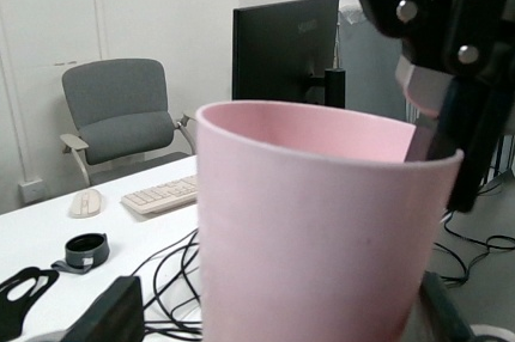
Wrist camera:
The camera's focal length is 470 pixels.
What distance lies between the cup and the tips of the gripper? In cm, please. Number only.

6.9

